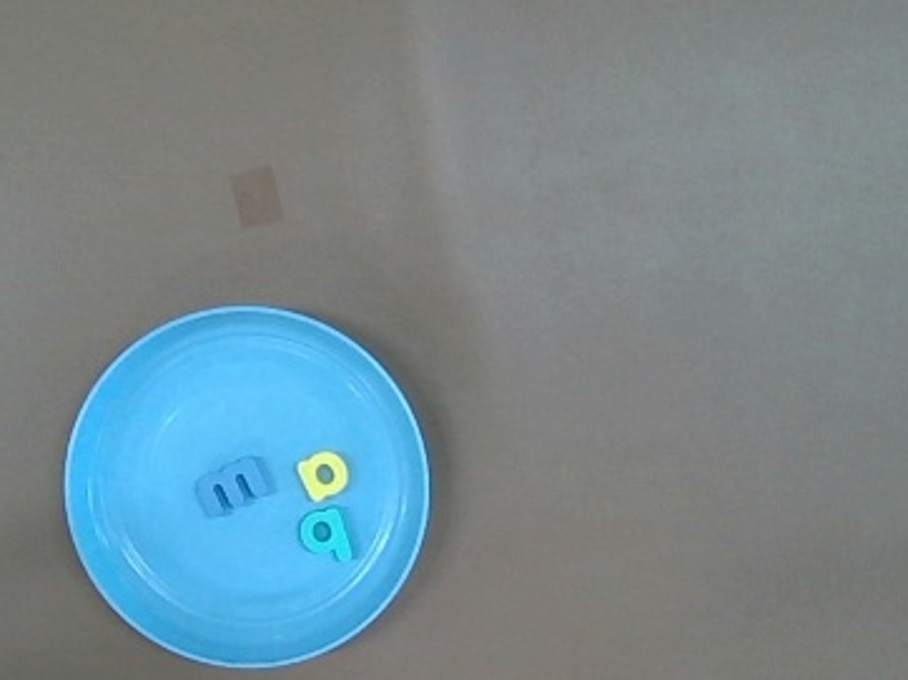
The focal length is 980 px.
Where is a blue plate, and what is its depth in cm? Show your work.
Position in the image: (247, 462)
Endpoints: (63, 486), (427, 486)
Apparent span = 427 - 63 = 364 px
Real span ≈ 19.7 cm
Depth = focal length · real span / apparent span = 980 · 19.7 / 364 = 53.0 cm
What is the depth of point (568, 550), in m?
0.550
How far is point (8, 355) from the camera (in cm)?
54.6
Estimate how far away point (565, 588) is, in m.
0.552
